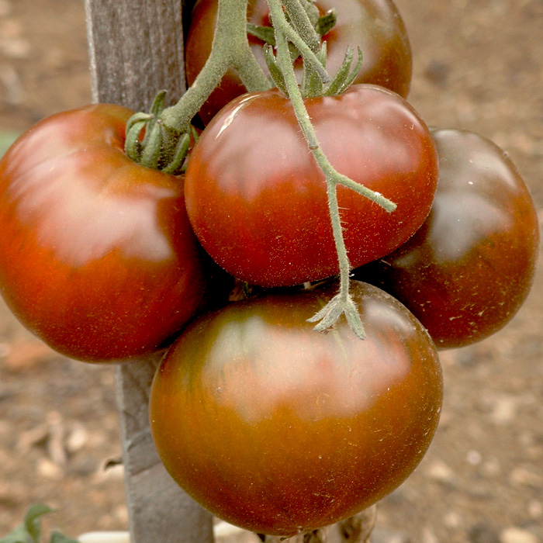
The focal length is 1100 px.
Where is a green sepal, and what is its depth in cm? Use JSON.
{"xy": [154, 113], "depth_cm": 30.9}
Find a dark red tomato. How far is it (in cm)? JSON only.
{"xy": [296, 409], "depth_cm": 27.7}
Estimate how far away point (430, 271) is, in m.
0.314
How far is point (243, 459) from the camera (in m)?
0.282
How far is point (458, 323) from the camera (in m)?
0.322
